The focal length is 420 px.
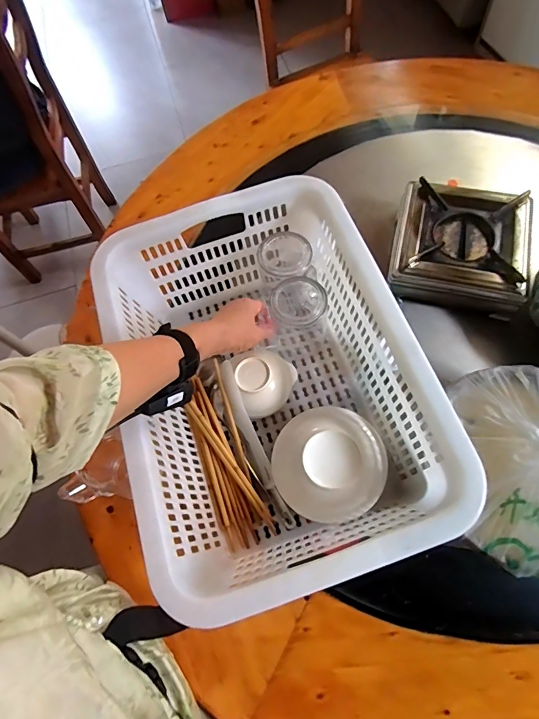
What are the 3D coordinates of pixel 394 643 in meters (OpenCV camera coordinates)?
(0.167, 0.379, 0.560)

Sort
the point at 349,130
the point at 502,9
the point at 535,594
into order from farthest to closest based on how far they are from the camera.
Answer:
1. the point at 502,9
2. the point at 349,130
3. the point at 535,594

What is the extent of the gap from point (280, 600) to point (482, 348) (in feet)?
1.765

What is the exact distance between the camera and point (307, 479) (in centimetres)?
53.6

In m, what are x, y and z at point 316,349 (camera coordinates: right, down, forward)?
(0.077, -0.016, 0.693)

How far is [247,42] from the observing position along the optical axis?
227.1 centimetres

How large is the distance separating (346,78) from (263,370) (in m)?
0.793

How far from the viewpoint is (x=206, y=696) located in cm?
55.4

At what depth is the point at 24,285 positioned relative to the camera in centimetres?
178.4

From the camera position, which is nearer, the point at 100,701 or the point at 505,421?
the point at 100,701

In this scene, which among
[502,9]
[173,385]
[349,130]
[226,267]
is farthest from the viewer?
[502,9]

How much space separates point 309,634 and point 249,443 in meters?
0.271

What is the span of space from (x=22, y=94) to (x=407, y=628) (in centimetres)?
138.8

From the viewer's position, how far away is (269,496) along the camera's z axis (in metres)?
0.606

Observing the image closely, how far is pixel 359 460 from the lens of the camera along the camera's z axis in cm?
53.2

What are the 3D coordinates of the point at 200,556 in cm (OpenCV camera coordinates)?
(-8.3, 23.8, 50.6)

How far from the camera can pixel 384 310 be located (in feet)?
1.752

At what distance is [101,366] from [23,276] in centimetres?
170.6

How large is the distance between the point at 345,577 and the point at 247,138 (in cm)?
91.3

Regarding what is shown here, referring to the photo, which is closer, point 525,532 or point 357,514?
point 525,532

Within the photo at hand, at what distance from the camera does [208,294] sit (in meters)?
0.737

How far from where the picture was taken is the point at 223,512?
596mm

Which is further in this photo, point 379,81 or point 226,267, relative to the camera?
point 379,81
